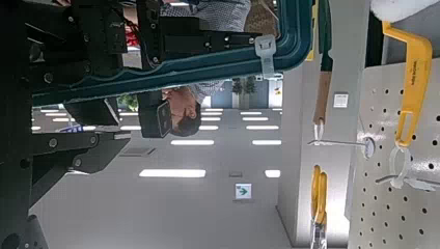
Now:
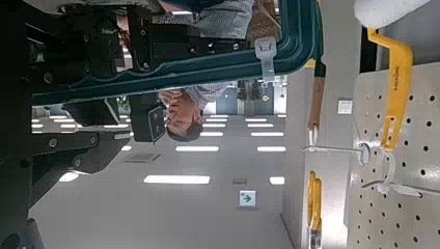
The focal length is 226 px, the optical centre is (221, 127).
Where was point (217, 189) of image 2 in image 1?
[213, 182]
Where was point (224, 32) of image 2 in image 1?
[222, 24]
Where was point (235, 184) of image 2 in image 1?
[230, 177]
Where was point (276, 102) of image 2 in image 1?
[271, 95]
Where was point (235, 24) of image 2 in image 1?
[233, 16]
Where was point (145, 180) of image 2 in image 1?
[141, 174]
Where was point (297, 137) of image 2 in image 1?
[292, 131]
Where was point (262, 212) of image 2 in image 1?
[257, 204]
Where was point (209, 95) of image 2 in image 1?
[207, 89]
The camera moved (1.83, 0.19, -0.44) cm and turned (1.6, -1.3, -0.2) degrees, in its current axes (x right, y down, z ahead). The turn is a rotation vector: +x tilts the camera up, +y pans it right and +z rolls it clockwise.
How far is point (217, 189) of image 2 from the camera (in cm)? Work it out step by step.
In image 1: (213, 182)
Lens distortion: small
Without the rotation = (213, 182) rotated by (-1.6, 1.3, 0.2) degrees = (218, 189)
Shift in x = 218 − 217 = 1 px, too small to triangulate
Estimated depth ≈ 367.6 cm
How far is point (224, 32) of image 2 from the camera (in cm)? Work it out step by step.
In image 1: (222, 24)
Lens distortion: small
Without the rotation = (222, 24) rotated by (-1.6, 1.3, 0.2) degrees = (227, 32)
Shift in x = 227 − 224 = 3 px, too small to triangulate
Estimated depth ≈ 112.4 cm
